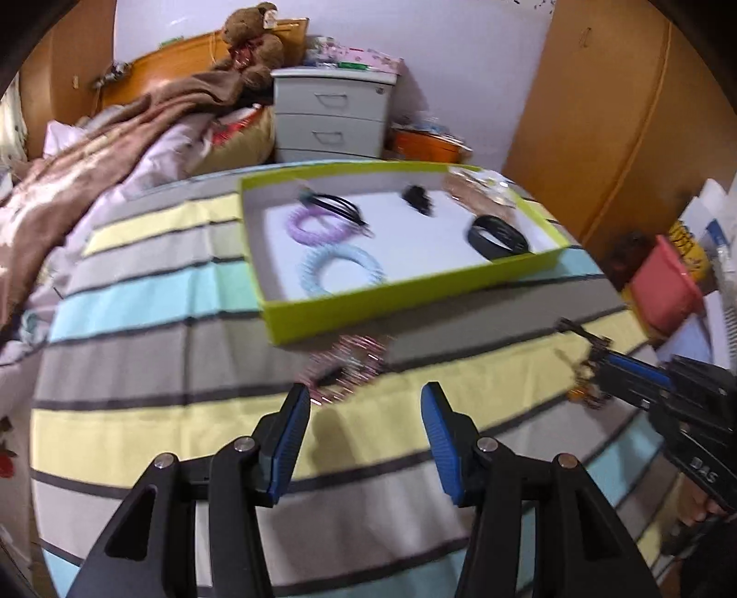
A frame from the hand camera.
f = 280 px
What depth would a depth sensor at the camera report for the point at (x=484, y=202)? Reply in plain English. Maybe 24.8 centimetres.
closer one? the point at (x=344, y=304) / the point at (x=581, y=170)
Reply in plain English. That's the point at (x=344, y=304).
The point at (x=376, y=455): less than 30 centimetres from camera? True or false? True
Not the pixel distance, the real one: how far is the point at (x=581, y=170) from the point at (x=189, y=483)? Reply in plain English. That's roughly 99.1 centimetres.
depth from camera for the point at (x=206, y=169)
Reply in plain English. It's roughly 59.1 centimetres from the lens.
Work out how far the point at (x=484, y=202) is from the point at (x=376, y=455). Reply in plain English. I'd say 24.6 centimetres.
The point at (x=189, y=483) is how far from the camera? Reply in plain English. Roughly 6.0 centimetres.
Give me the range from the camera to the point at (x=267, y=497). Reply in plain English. Around 6.2 centimetres.
